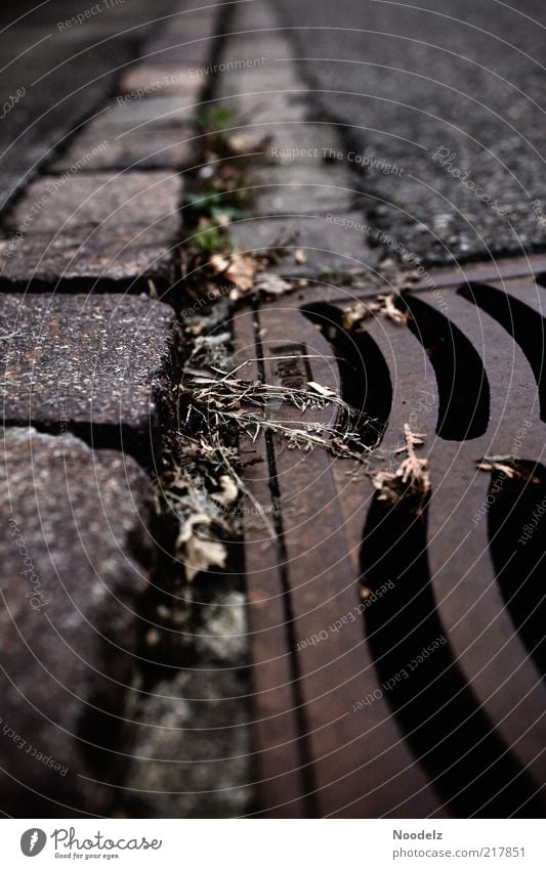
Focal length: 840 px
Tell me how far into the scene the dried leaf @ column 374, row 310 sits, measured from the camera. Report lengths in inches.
roughly 23.6 inches
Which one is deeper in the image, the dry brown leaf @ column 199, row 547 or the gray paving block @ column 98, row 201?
the gray paving block
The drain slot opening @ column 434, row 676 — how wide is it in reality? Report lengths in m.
roughly 0.037 meters
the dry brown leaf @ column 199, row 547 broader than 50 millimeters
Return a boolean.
false
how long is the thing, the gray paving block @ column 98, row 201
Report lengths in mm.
roughly 143 millimeters
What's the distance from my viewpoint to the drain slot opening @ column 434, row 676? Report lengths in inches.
roughly 15.9 inches
